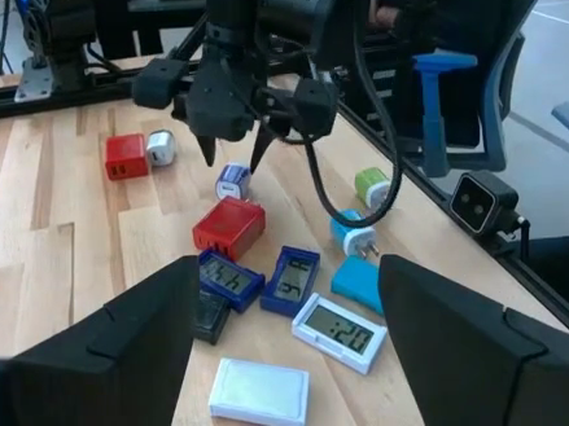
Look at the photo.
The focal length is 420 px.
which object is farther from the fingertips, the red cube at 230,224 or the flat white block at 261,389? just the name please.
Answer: the red cube
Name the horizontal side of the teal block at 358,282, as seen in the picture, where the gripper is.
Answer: left
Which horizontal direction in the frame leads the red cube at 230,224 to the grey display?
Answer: right
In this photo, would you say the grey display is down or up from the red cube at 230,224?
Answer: down
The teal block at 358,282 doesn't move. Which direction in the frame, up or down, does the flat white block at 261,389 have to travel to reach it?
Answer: up
